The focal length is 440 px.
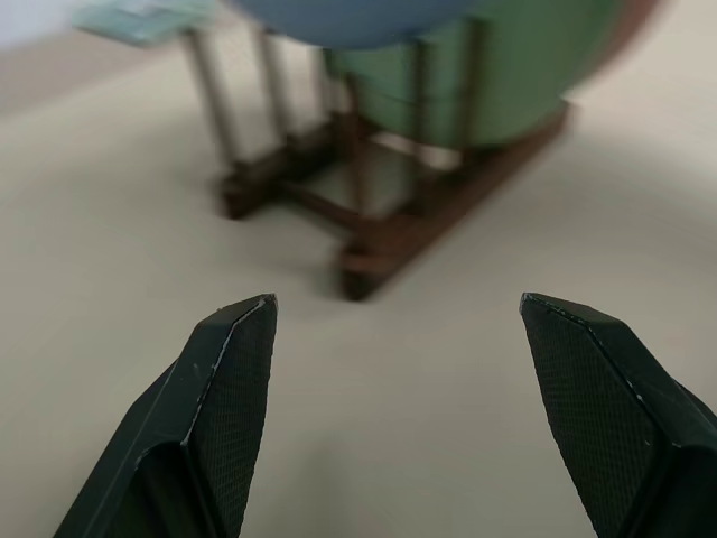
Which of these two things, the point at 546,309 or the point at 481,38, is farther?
the point at 481,38

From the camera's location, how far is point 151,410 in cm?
6.2

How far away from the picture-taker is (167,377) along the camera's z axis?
6.6 centimetres

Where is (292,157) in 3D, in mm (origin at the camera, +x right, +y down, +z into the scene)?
(-38, -67, 263)

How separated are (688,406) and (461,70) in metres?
0.176

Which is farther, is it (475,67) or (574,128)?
(574,128)

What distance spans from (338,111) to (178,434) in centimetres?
25.2

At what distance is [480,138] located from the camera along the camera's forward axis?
0.228m

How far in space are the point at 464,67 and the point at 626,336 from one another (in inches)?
6.29

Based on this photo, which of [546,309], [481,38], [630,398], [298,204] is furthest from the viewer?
[298,204]

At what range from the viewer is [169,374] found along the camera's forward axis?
6.6 cm

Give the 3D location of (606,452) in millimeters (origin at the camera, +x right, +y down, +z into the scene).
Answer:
(39, 29, 69)

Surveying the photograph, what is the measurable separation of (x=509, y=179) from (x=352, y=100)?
143 mm

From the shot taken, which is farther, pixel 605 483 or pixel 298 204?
pixel 298 204

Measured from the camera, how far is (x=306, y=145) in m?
0.272

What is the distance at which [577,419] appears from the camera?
0.258ft

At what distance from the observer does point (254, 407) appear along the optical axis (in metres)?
0.082

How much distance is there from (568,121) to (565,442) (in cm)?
25.6

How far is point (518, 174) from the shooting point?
262 millimetres

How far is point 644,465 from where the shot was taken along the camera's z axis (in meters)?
0.061

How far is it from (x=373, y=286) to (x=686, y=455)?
0.484 ft

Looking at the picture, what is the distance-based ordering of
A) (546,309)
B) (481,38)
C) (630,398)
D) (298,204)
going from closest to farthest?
(630,398) → (546,309) → (481,38) → (298,204)

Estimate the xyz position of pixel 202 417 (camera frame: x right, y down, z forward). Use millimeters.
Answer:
(-21, 20, 61)
